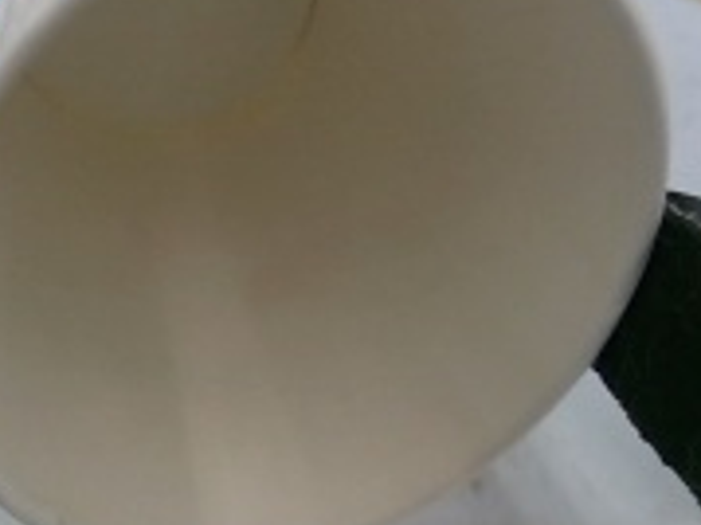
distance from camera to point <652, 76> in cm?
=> The scene depth at point <652, 76> is 8.9 cm.
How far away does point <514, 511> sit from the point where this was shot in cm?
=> The distance between the lens and point <514, 511> is 25.5 cm.
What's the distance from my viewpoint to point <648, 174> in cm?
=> In camera coordinates, point <648, 174> has a depth of 9.5 cm.
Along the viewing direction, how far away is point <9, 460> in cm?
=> Measured from the camera, point <9, 460> is 8.3 cm away.
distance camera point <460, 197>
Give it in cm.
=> The range from the camera to point <460, 197> is 11.0 cm.
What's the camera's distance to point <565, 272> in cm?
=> The scene depth at point <565, 272> is 10.4 cm.
